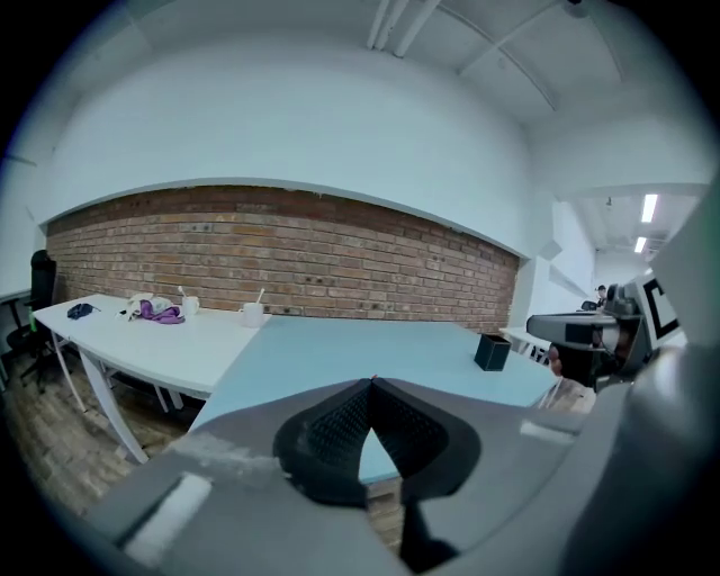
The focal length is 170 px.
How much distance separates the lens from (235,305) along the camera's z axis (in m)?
0.784

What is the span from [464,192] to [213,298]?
1.593 m

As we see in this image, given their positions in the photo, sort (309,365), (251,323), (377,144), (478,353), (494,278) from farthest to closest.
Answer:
(494,278) > (377,144) > (251,323) > (478,353) > (309,365)

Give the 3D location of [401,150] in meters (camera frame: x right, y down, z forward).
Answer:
(0.201, -0.766, 0.744)

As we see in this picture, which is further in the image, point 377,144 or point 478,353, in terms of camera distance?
point 377,144

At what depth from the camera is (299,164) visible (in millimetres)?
640

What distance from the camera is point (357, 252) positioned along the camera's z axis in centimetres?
91.4

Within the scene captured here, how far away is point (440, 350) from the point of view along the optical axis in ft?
2.192

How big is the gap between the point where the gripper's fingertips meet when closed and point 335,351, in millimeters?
500

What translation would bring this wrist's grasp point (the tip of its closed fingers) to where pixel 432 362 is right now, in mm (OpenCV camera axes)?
(240, 198, 451)

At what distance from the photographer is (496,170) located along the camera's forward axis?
3.093ft

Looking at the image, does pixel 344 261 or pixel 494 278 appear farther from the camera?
pixel 494 278

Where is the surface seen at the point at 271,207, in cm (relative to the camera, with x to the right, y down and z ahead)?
(-47.0, -43.8, 75.8)

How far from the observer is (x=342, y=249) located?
2.920 ft

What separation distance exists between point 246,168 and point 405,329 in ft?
3.688

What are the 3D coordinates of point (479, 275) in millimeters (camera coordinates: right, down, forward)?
(915, -140, 1185)

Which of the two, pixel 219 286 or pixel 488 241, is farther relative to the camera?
pixel 488 241

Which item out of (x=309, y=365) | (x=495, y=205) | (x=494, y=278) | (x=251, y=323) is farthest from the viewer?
(x=494, y=278)

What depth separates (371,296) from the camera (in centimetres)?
97.6

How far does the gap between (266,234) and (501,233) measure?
155.3cm

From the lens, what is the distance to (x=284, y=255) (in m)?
0.817

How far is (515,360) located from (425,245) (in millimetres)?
797

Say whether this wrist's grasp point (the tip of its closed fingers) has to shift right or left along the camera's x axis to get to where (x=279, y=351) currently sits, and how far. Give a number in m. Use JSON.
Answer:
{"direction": "left", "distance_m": 0.282}

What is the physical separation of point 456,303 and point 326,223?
1025 millimetres

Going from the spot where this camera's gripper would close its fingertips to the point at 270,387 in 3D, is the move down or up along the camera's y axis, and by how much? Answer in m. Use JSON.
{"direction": "down", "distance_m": 0.173}

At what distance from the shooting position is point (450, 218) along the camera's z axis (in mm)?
888

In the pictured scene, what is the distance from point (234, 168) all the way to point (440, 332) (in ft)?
4.394
